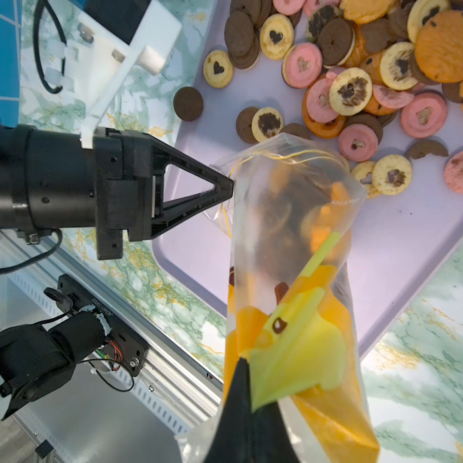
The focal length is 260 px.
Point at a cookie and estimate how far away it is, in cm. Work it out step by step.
Location: (358, 80)
Opposite edges: (336, 77), (365, 106)
Size in the image = sqrt((365 - 336)^2 + (106 - 77)^2) = 41 px
True size ≈ 3.1 cm
Distance from the camera = focal length * true size / size in the image = 260 * 3.1 / 41 = 19.7 cm
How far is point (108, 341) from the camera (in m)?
0.415
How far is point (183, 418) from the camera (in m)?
0.394
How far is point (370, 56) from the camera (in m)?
0.196
